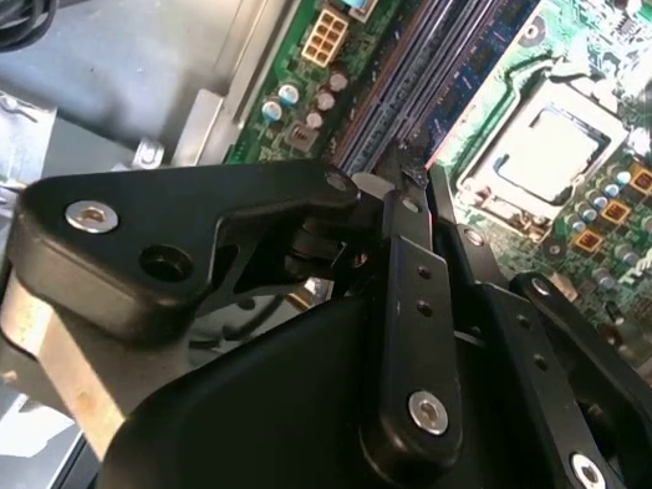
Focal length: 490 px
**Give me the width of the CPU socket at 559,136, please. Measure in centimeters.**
6.6 centimeters.

